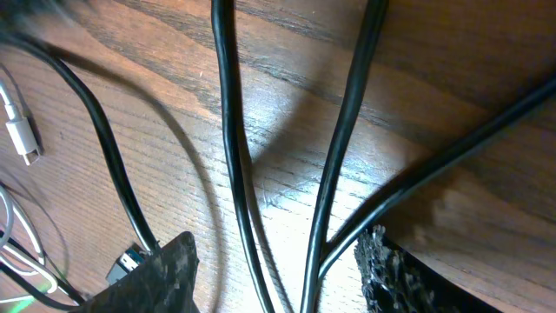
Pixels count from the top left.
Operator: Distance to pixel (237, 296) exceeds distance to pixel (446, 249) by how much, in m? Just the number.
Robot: 0.050
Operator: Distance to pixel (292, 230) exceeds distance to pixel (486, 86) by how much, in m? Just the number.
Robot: 0.040
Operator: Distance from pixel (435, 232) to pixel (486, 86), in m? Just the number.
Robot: 0.043
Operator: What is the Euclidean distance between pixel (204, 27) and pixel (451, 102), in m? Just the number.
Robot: 0.071
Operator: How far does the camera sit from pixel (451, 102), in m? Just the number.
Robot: 0.068
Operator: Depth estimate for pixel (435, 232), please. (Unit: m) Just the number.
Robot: 0.084
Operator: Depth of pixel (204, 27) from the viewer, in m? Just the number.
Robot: 0.084
